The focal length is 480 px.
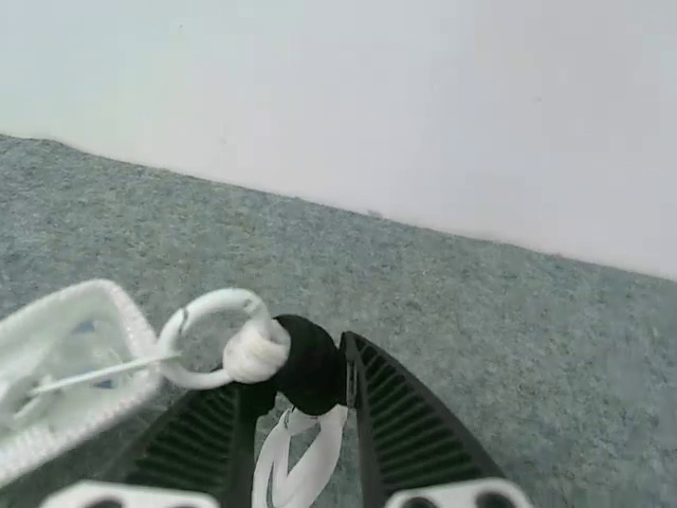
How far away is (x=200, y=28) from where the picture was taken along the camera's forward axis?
0.319 m

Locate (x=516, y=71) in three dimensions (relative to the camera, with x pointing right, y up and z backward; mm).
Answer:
(112, 122, -318)

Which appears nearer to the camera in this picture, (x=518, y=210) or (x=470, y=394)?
(x=470, y=394)

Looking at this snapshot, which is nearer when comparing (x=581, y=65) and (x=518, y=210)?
(x=581, y=65)

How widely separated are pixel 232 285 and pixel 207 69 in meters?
0.151

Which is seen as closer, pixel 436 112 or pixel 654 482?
pixel 654 482

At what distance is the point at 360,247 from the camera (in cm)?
36.8

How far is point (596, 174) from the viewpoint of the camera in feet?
1.170

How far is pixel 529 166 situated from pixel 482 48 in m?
0.097

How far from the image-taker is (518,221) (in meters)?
0.393

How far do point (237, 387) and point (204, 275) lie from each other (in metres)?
0.234

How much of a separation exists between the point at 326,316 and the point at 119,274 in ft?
0.464

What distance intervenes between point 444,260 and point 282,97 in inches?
6.72

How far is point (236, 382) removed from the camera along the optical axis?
0.357 feet

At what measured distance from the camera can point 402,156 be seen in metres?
0.367

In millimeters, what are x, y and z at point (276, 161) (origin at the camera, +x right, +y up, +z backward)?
(-57, 73, -375)

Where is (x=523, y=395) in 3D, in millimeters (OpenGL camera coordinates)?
(108, -87, -295)

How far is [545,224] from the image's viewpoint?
1.286ft

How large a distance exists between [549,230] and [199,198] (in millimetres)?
286

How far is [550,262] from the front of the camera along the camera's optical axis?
15.03 inches

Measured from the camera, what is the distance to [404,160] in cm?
37.0
